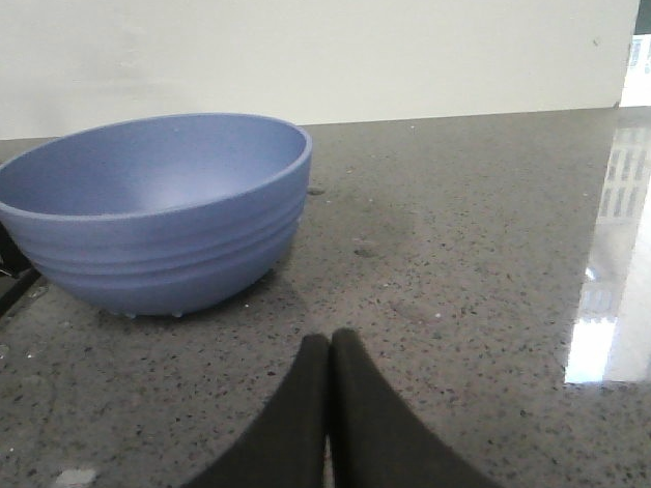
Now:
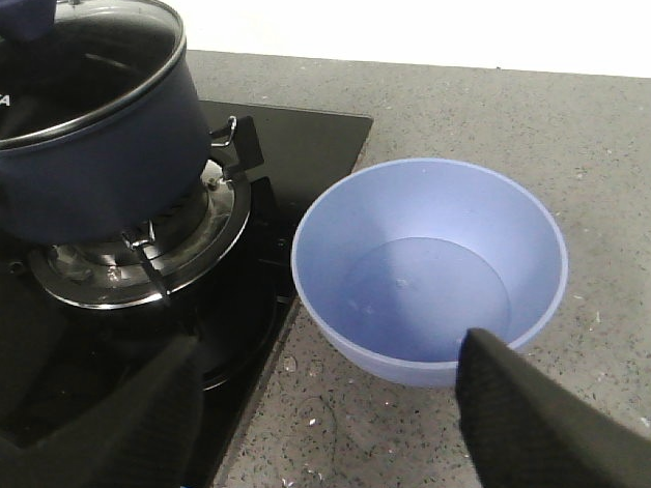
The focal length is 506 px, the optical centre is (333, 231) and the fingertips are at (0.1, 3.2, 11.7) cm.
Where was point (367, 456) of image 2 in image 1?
[97, 415]
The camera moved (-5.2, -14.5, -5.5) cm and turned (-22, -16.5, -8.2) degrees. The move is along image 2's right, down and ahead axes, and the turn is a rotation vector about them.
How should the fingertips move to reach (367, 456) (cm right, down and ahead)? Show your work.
Match in image 1: (97, 415)
Lens distortion: small
With the camera's turn undone = (97, 415) rotated by (22, 16.5, 8.2) degrees = (258, 185)
Disparity in y = 185 − 456 = -271 px
Pixels from centre = 185 − 231 = -46 px
Depth = (focal length × move down − pixels from centre × move ahead) ÷ disparity = (506 × (-14.5) − (-46) × (-5.5)) ÷ (-271) = (-7337 − 253) ÷ (-271) = -7590 ÷ (-271) = 28.0 cm
Right of the camera ≈ 1.9 cm
Down from the camera ≈ 12.3 cm
Offset = (right, down, depth) − fingertips = (1.9, 12.3, 28.0) − (0.1, 3.2, 11.7) = (1.8, 9.1, 16.3) cm
Between the fingers? no
